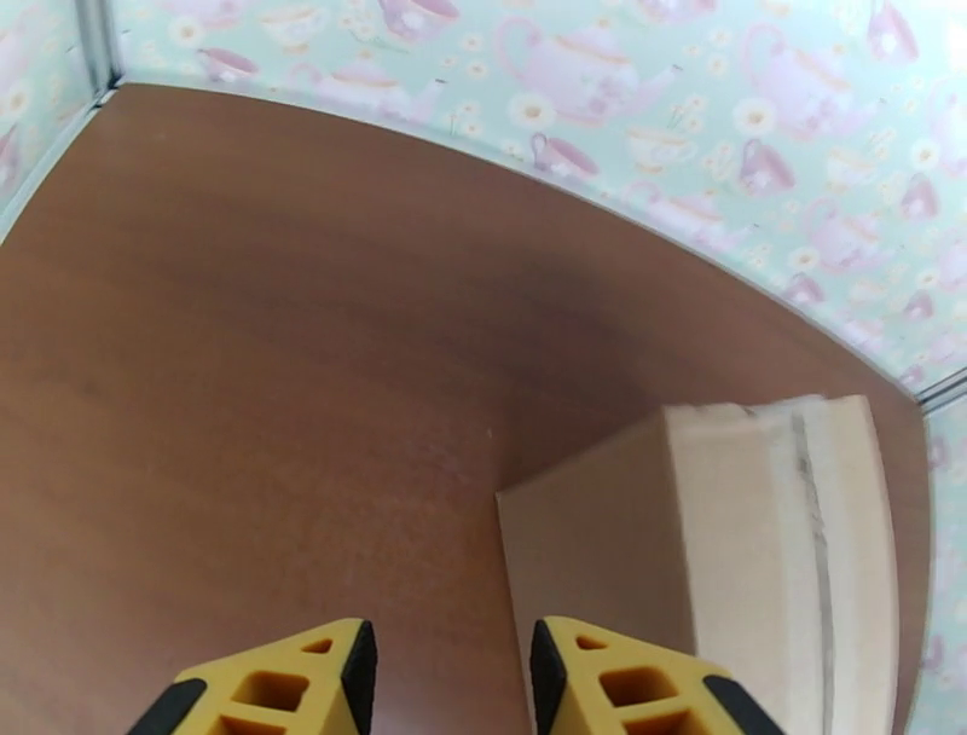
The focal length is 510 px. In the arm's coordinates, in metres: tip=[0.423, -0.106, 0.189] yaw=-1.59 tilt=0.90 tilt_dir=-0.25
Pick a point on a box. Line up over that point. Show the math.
Box: at (696, 507)
Going straight down, the gripper lands at: (366, 597)
Error right in the picture ≈ 0.085 m
Error up in the picture ≈ 0.030 m
Picture right, in the arm's axes = (cos(yaw), sin(yaw)) = (cos(-1.59), sin(-1.59)) = (-0.019, -1.000)
Picture up, in the arm's axes = (-sin(yaw), cos(yaw)) = (1.000, -0.019)
Move = error right × picture right + error up × picture up = 0.085 × (-0.019, -1.000) + 0.030 × (1.000, -0.019) = (0.028, -0.086) m
Goal = tip + move = (0.423, -0.106) + (0.028, -0.086) = (0.451, -0.192) m
Length of the move = √(0.028² + (-0.086)²) = 0.090 m
Lined up before the move (within 0.02 m)? 0.090 ≥ 0.02, so no
